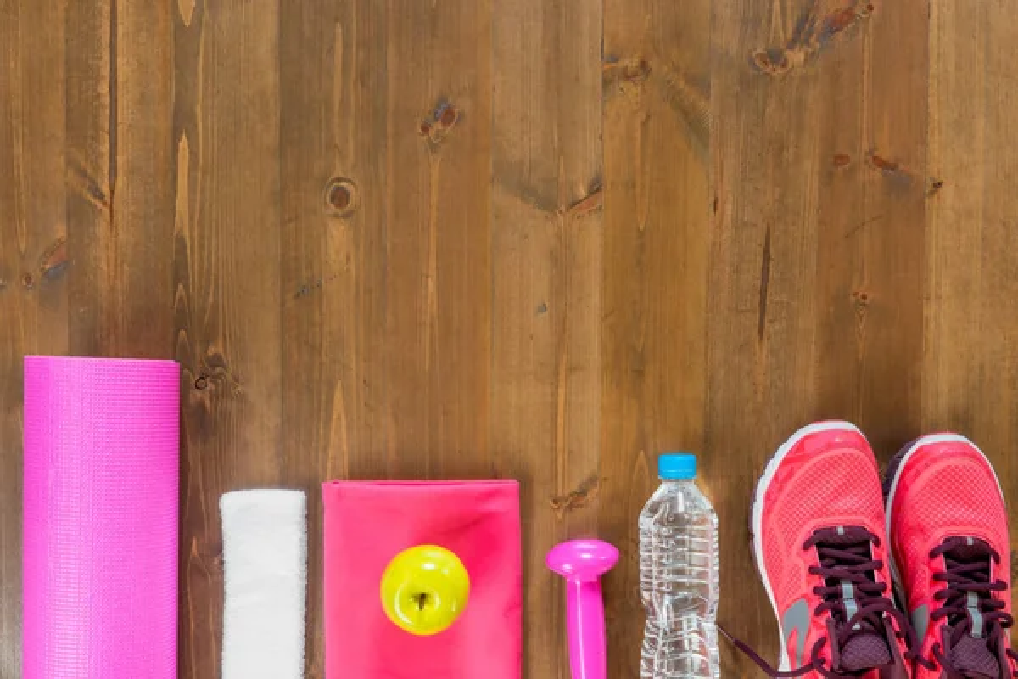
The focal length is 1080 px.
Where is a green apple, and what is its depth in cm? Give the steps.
Position in the image: (425, 589)
Edge pixels: (401, 628), (448, 550)
Size in the image = sqrt((448 - 401)^2 + (628 - 550)^2) = 91 px
Actual size: about 7.4 cm
Distance from the camera = focal length * actual size / size in the image = 1080 * 7.4 / 91 = 87.8 cm
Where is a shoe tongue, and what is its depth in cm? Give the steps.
Position in the image: (867, 630)
Edge pixels: (840, 527), (866, 669)
Size in the image = sqrt((866 - 840)^2 + (669 - 527)^2) = 144 px
Actual size: about 12.3 cm
Distance from the camera = focal length * actual size / size in the image = 1080 * 12.3 / 144 = 92.2 cm
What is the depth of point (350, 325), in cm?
98.3
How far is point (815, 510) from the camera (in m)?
0.95
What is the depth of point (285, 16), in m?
0.98
